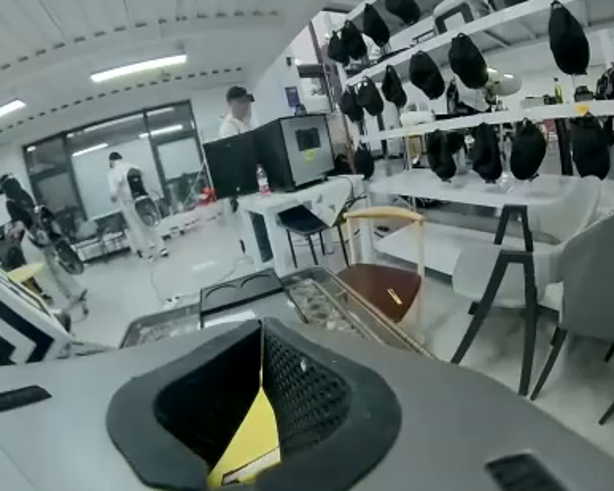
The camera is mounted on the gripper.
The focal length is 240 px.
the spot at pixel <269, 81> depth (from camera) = 164.9 in
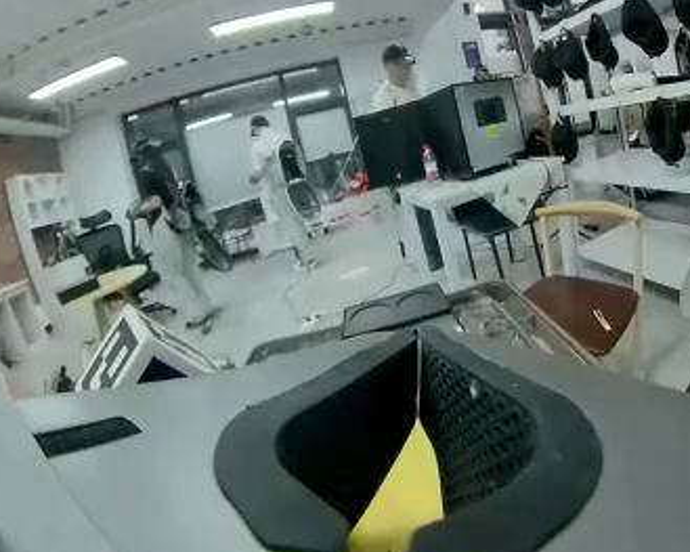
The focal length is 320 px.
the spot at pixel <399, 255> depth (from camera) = 116.3 in
